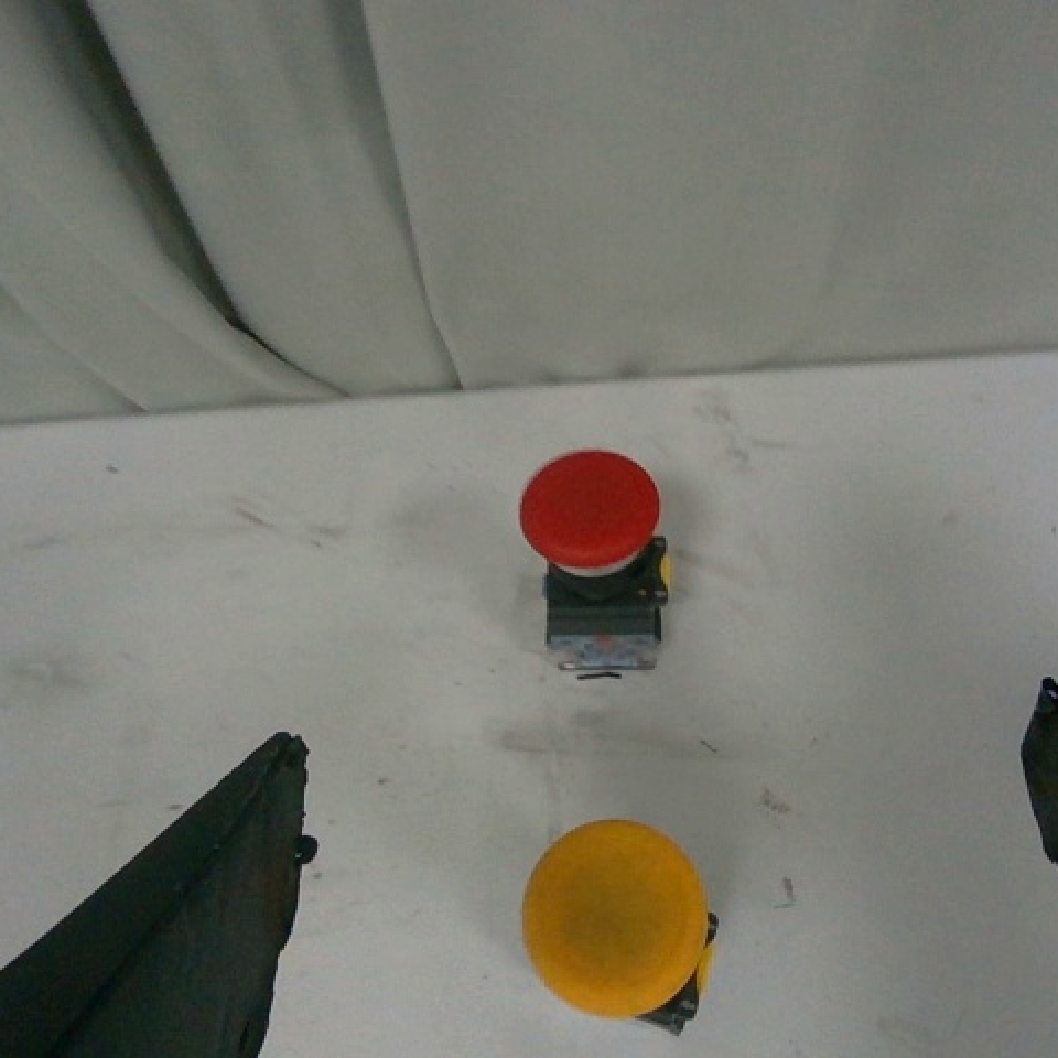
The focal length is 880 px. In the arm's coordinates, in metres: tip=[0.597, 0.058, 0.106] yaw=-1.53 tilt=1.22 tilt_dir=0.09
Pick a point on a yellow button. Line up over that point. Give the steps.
Yellow button: at (613, 902)
Spot straight below the gripper: (654, 954)
Offset right in the image: about -0.008 m
Offset up in the image: about 0.010 m
Image right, in the arm's axes = (cos(yaw), sin(yaw)) = (cos(-1.53), sin(-1.53)) = (0.041, -0.999)
Image up, in the arm's axes = (-sin(yaw), cos(yaw)) = (0.999, 0.041)
Move = offset right * image right + offset up * image up = -0.008 * (0.041, -0.999) + 0.010 * (0.999, 0.041) = (0.010, 0.008) m
Target = tip + move = (0.597, 0.058) + (0.010, 0.008) = (0.607, 0.066) m
Length of the move = sqrt(0.010^2 + 0.008^2) = 0.013 m
Lined up before the move (within 0.02 m)? 0.013 < 0.02, so yes
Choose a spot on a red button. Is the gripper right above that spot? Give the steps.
Red button: at (589, 512)
Spot straight below the gripper: (654, 954)
Offset right in the image: about -0.011 m
Offset up in the image: about 0.109 m
Image right, in the arm's axes = (cos(yaw), sin(yaw)) = (cos(-1.53), sin(-1.53)) = (0.041, -0.999)
Image up, in the arm's axes = (-sin(yaw), cos(yaw)) = (0.999, 0.041)
Move = offset right * image right + offset up * image up = -0.011 * (0.041, -0.999) + 0.109 * (0.999, 0.041) = (0.108, 0.015) m
Target = tip + move = (0.597, 0.058) + (0.108, 0.015) = (0.705, 0.073) m
Length of the move = sqrt(0.108^2 + 0.015^2) = 0.109 m
Lined up (within 0.02 m)? 0.109 >= 0.02, so no
